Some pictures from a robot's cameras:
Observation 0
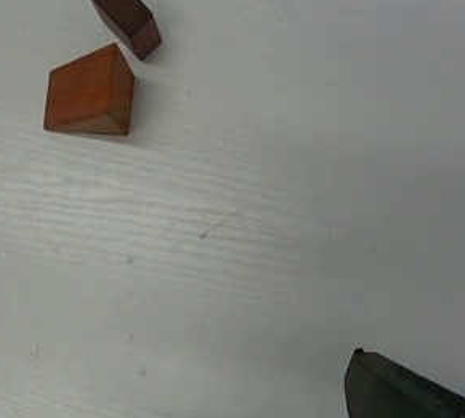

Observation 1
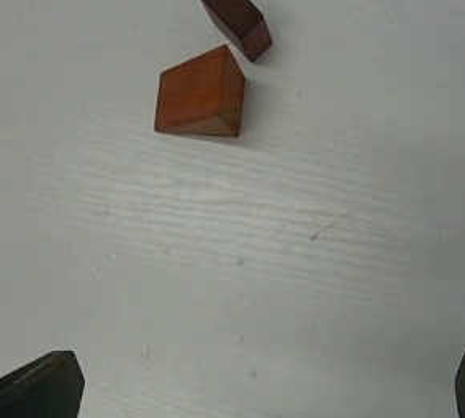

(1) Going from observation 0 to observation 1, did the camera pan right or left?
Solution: Left
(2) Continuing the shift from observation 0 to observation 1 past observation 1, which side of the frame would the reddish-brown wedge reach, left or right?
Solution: Right
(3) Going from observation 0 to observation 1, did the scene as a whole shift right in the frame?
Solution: Yes
